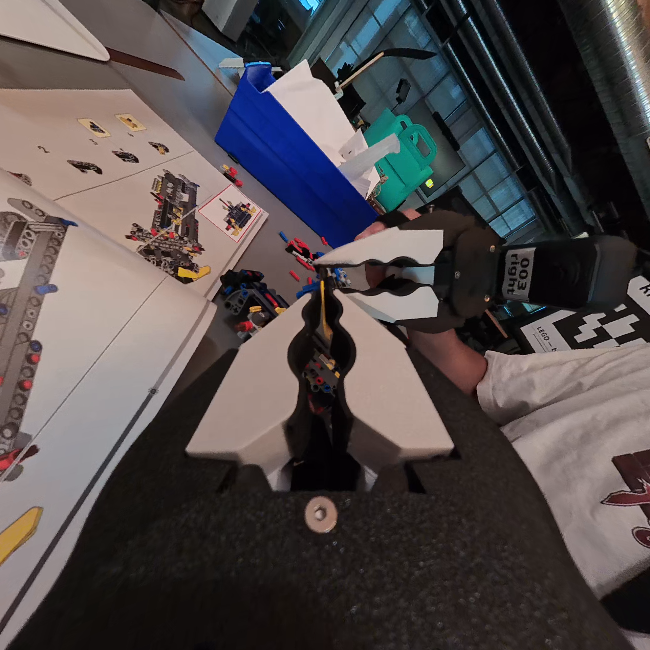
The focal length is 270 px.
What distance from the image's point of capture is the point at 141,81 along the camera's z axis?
33.9 centimetres

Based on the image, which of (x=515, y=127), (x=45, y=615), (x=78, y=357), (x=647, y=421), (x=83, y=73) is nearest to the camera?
(x=45, y=615)

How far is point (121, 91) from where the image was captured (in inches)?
11.57

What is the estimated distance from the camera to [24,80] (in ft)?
0.700

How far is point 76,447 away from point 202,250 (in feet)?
0.608

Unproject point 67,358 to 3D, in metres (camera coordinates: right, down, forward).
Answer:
(-0.108, 0.014, 0.114)

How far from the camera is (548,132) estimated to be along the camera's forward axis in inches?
172.19

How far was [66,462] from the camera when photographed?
0.356 feet

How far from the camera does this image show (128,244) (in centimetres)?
19.7

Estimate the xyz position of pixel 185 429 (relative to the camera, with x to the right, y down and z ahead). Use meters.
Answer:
(-0.035, 0.026, 0.069)

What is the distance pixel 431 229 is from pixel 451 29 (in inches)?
278.27

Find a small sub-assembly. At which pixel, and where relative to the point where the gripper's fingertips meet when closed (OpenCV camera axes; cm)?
(250,299), offset (-6.0, -0.6, 6.4)

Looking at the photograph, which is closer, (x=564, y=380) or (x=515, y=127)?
(x=564, y=380)

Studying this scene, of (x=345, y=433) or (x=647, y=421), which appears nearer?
(x=345, y=433)

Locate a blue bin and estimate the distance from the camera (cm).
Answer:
(281, 151), 40.0 cm

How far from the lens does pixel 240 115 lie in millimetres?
372

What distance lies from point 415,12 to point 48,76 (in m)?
7.450

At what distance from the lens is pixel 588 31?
238.1cm

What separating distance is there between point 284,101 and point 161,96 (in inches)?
8.07
